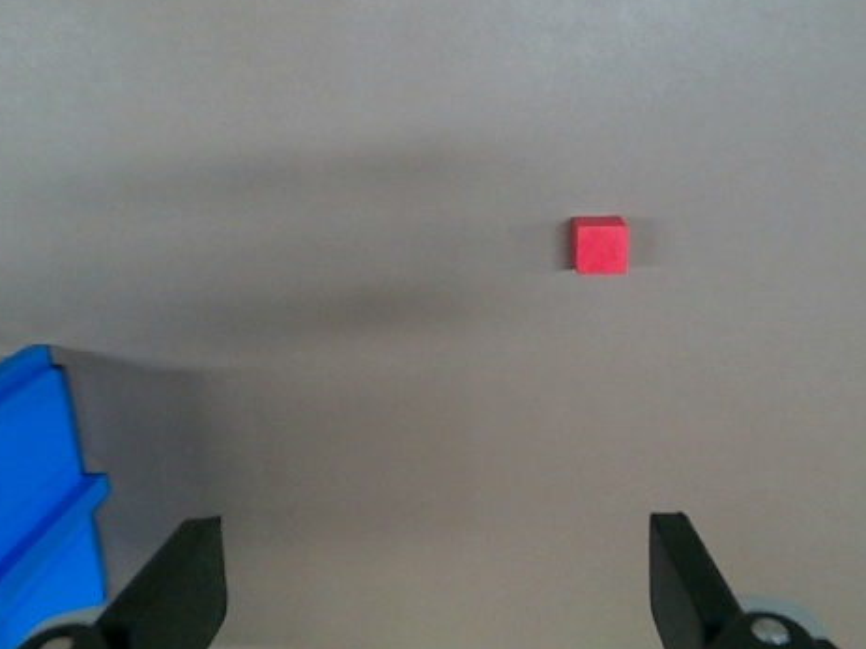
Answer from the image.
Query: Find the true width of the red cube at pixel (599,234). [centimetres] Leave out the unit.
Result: 3.7
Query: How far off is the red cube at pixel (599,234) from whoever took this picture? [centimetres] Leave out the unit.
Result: 50.1
